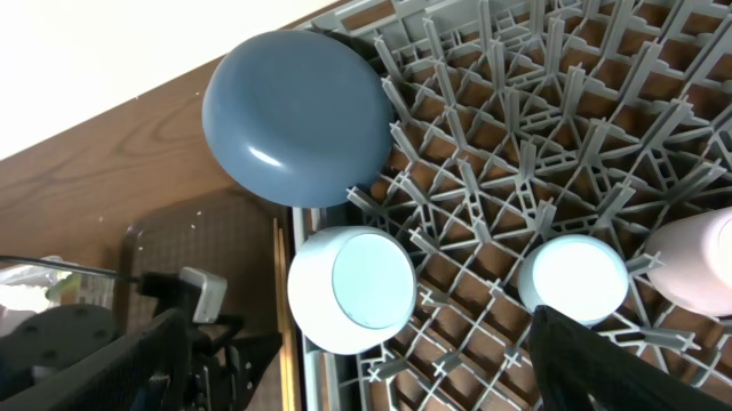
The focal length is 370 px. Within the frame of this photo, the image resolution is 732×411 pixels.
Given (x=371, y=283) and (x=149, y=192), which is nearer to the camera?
(x=371, y=283)

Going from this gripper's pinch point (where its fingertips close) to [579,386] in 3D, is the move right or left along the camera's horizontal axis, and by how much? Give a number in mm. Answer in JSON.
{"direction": "right", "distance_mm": 46}

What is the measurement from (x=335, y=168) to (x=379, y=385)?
22.1 cm

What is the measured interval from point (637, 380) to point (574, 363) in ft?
0.054

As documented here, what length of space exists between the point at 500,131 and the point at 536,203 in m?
0.087

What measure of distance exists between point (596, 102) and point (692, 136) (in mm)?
83

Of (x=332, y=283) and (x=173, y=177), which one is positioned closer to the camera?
(x=332, y=283)

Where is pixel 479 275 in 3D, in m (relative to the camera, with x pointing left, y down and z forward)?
(-0.116, 0.071, 0.366)

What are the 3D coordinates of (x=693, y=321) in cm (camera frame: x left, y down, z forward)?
(-26.5, 9.5, 29.5)

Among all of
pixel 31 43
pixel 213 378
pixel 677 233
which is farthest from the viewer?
pixel 31 43

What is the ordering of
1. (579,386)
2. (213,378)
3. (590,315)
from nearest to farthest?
(579,386) < (590,315) < (213,378)

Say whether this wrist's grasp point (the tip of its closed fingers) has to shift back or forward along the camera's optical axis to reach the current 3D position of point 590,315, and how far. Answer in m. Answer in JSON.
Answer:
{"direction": "forward", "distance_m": 0.147}

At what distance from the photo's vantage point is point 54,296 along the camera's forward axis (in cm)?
46.7

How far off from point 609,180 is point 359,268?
0.245m

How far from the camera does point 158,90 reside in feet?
2.143

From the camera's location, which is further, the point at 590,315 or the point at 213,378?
the point at 213,378

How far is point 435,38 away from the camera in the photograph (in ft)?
1.273

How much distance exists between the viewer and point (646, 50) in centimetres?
28.9

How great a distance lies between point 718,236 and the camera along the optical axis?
0.735ft

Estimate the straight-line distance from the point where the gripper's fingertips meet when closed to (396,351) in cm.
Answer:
30.6

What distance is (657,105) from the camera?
0.336m

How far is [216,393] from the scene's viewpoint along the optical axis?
1.018ft

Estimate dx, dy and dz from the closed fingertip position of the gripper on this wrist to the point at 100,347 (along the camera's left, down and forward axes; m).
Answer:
(0.168, 0.058, 0.141)

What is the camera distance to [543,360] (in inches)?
3.51

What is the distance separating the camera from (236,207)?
20.04 inches

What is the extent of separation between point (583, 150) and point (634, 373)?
12.55 inches

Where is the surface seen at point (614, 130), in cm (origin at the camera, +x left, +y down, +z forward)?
(-23.6, -6.8, 34.4)
